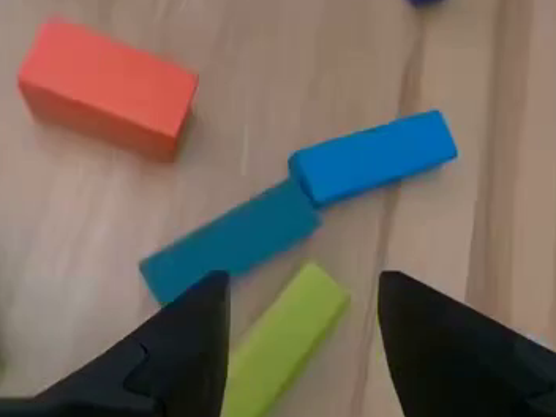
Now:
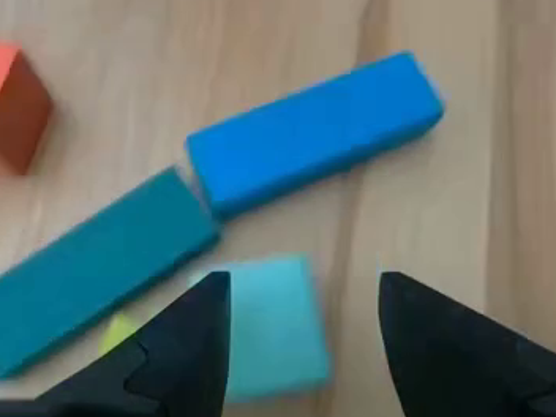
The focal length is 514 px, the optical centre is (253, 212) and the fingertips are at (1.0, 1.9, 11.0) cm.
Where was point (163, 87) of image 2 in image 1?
[269, 111]
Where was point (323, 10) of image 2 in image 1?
[379, 67]
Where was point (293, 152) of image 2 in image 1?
[365, 172]
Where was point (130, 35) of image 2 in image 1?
[245, 68]
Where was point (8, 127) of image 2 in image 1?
[179, 130]
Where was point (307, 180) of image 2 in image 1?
[366, 190]
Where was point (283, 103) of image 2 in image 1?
[360, 137]
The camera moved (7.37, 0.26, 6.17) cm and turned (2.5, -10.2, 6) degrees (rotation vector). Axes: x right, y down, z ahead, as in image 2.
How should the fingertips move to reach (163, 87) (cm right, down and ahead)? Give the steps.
In image 1: (269, 111)
Lens distortion: small
Without the rotation = (269, 111) rotated by (-2.5, 10.2, -6) degrees = (352, 126)
Shift in x = 352 − 163 = 189 px
Pixels from centre = 352 − 253 = 99 px
Depth = (focal length × move right − pixels from centre × move ahead) / shift = (514 × 7.37 − 99 × 6.17) / 189 = (3788.18 − 610.83) / 189 = 3177.35 / 189 = 16.8 cm
Right of the camera = (x − centre x) × depth / focal length = (163 − 253) × 16.8 / 514 = -2.9 cm
Down from the camera = (y − centre y) × depth / focal length = (87 − 212) × 16.8 / 514 = -4.1 cm
Offset = (right, down, depth) − fingertips = (-2.9, -4.1, 16.8) − (1.0, 1.9, 11.0) = (-3.9, -6.0, 5.8) cm
Between the fingers? no
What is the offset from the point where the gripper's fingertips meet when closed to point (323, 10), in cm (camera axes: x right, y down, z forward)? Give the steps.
In image 1: (379, 67)
Lens distortion: small
Without the rotation = (379, 67) rotated by (-2.5, 10.2, -6) degrees = (463, 65)
Shift in x = 463 − 323 = 140 px
Pixels from centre = 463 − 253 = 210 px
Depth = (focal length × move right − pixels from centre × move ahead) / shift = (514 × 7.37 − 210 × 6.17) / 140 = (3788.18 − 1295.7) / 140 = 2492.48 / 140 = 17.8 cm
Right of the camera = (x − centre x) × depth / focal length = (323 − 253) × 17.8 / 514 = 2.4 cm
Down from the camera = (y − centre y) × depth / focal length = (10 − 212) × 17.8 / 514 = -7.0 cm
Offset = (right, down, depth) − fingertips = (2.4, -7.0, 17.8) − (1.0, 1.9, 11.0) = (1.4, -8.9, 6.8) cm
Between the fingers? no
